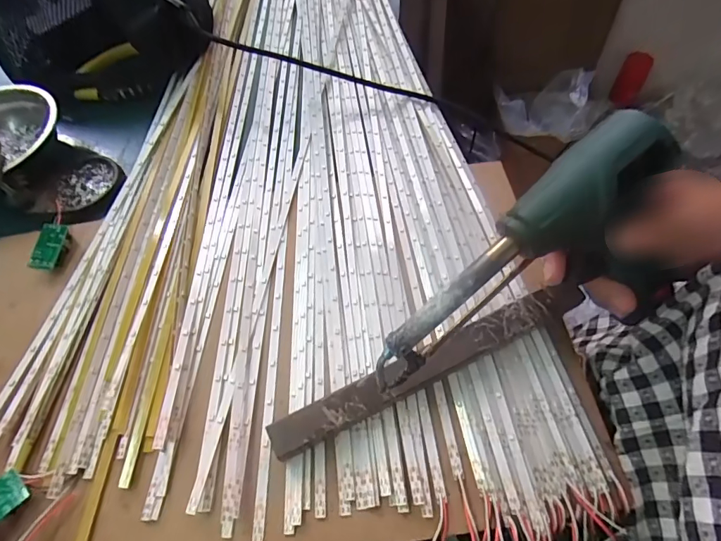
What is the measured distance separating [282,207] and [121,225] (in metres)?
0.13

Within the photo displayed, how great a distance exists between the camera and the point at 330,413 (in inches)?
10.05

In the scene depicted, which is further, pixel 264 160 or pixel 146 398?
pixel 264 160

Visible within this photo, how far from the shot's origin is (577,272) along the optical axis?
0.845ft

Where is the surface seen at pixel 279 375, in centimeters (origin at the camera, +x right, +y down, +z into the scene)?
(-5.3, 7.0, 28.8)

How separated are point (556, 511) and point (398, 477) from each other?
0.09 meters

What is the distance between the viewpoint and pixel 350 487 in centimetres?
25.0

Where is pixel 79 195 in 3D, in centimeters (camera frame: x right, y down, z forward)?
(-25.1, -6.7, 38.8)

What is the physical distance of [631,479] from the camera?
0.25 m

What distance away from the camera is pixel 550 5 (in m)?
1.03

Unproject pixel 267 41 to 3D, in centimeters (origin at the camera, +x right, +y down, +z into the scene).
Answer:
(-10.4, -25.7, 48.7)

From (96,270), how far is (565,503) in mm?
358

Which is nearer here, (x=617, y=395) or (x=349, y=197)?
(x=617, y=395)

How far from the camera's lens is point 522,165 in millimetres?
1042

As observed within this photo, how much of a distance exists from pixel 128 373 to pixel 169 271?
3.13 inches

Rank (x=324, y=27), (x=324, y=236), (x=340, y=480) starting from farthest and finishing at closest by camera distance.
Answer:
(x=324, y=27) → (x=324, y=236) → (x=340, y=480)

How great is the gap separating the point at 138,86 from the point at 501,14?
0.87 m

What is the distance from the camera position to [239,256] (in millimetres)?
338

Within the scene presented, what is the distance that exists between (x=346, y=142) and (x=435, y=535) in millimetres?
307

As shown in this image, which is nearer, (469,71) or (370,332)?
(370,332)

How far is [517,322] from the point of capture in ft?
0.92

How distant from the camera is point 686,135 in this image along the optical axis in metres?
0.97

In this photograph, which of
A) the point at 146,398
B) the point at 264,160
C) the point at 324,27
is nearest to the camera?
the point at 146,398
